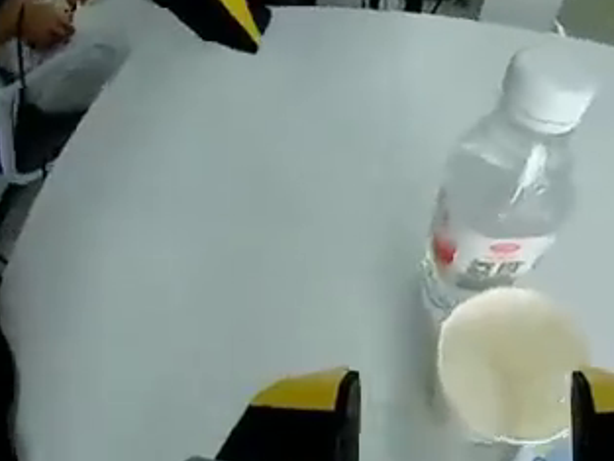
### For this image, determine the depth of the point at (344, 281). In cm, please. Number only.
28.7

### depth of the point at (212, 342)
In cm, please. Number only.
27.1

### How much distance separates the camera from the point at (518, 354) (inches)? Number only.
6.6

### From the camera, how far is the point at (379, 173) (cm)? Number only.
34.0

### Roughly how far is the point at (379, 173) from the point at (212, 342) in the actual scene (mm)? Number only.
190

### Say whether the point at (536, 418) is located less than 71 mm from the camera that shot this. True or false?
False

